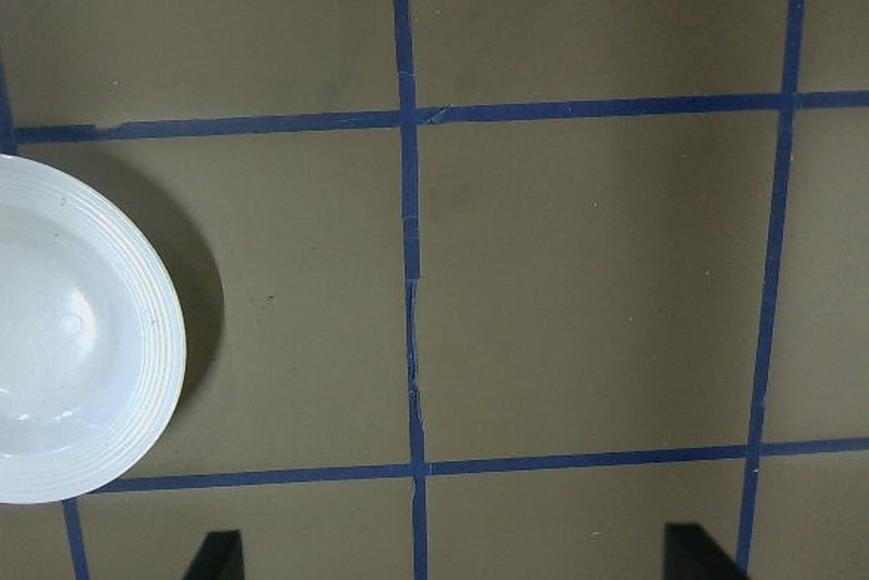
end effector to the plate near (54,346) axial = 28.4 centimetres
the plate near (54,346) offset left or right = 23.4 centimetres left
